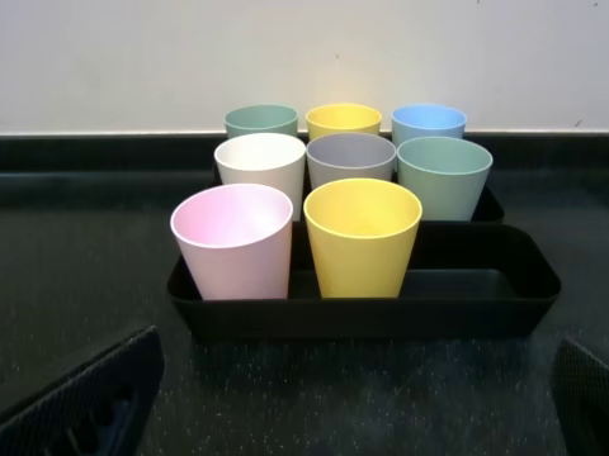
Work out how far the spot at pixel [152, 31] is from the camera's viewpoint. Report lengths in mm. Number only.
433

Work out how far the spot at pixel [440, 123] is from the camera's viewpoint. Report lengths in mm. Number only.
417

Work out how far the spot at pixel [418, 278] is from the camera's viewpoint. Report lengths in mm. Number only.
328

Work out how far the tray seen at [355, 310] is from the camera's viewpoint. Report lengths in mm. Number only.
257

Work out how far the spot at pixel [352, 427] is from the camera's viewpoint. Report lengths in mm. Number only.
228

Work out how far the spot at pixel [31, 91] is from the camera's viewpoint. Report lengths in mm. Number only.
475

